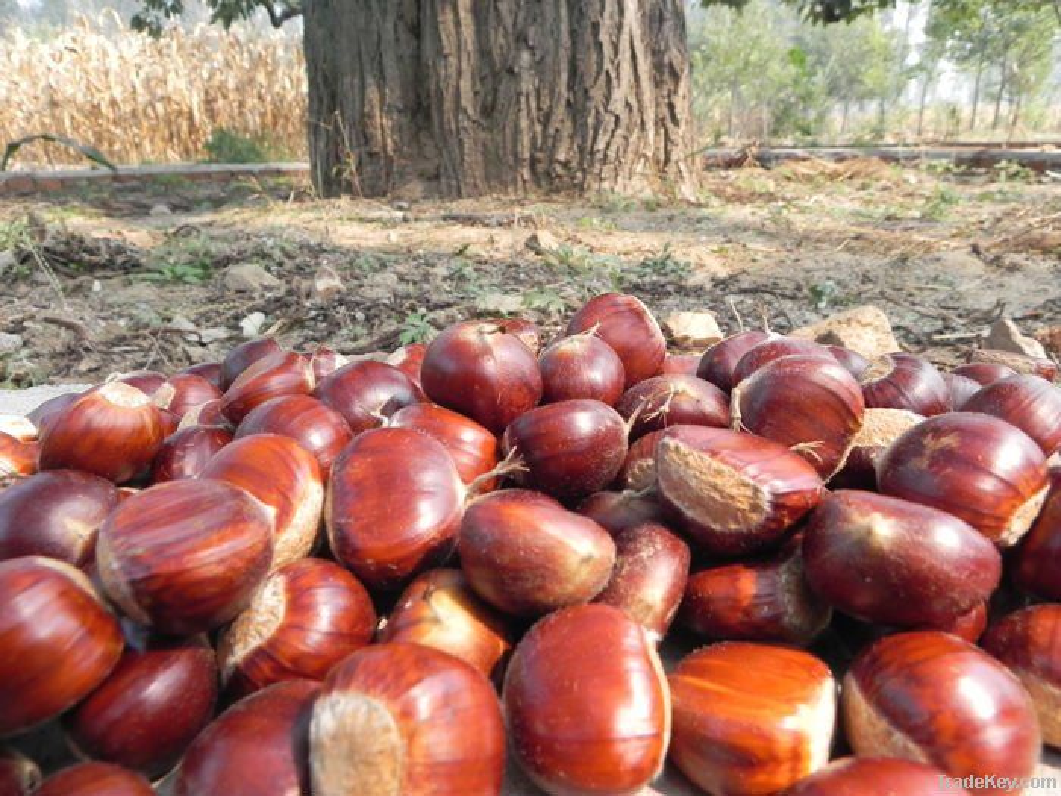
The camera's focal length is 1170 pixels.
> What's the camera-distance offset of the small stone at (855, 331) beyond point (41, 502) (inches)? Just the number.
7.0
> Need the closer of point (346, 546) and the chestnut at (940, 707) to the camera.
chestnut at (940, 707)
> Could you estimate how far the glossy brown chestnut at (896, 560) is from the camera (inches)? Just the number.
7.5
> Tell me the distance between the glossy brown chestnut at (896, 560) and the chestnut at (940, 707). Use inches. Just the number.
0.9
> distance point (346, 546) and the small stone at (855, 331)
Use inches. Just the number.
9.3
